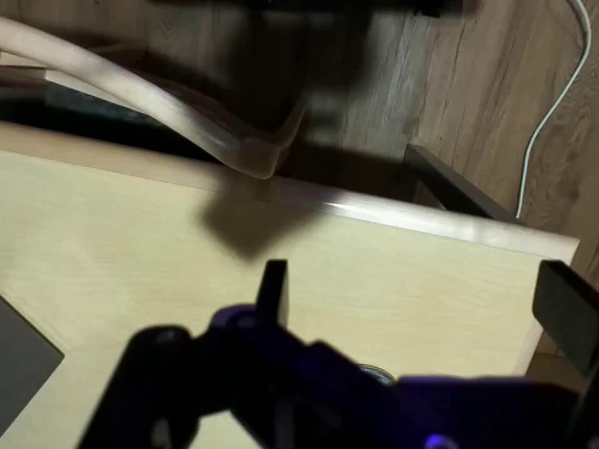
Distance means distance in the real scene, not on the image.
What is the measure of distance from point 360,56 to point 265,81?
269mm

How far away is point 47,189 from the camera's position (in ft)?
1.775

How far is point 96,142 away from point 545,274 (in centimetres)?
51.1

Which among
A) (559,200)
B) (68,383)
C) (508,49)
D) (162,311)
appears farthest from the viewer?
(559,200)

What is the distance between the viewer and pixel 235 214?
1.764 feet

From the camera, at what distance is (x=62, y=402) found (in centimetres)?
63.1

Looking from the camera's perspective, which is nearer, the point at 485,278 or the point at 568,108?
the point at 485,278

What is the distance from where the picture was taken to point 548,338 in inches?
57.48

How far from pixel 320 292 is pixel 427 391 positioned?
1.551ft

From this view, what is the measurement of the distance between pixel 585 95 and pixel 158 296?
1263 mm

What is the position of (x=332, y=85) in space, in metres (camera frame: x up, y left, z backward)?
(0.385, -0.093, -1.261)

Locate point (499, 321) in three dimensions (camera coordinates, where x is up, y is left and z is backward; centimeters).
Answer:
(-12.2, -25.2, -56.4)

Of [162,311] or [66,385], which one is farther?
[66,385]

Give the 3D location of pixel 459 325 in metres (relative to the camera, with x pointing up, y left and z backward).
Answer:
(-0.128, -0.202, -0.568)

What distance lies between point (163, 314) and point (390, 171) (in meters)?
0.910

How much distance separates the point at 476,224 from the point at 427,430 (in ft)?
1.650

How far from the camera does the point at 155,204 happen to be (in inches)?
21.18

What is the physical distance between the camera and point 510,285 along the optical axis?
0.550 meters

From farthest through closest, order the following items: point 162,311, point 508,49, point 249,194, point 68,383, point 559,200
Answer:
point 559,200 > point 508,49 > point 68,383 > point 162,311 > point 249,194

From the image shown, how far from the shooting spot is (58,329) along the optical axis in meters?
0.595

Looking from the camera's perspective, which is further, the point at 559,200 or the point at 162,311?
the point at 559,200

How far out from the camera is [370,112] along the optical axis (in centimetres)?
128.0

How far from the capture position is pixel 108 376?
613mm
